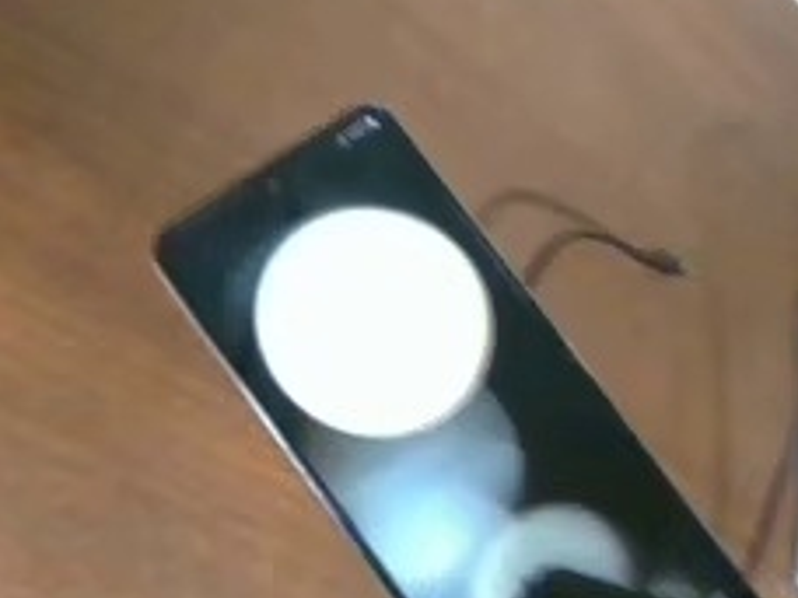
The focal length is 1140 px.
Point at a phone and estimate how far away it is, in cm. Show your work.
Location: (463, 449)
Endpoints: (351, 537), (578, 367)
Span in the image = sqrt((578 - 351)^2 + (537 - 367)^2) = 284 px
Physical span: about 6.8 cm
Depth = focal length * physical span / span in the image = 1140 * 6.8 / 284 = 27.3 cm
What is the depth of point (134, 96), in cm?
44.1
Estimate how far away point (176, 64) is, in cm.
45.6
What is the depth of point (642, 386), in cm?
61.7
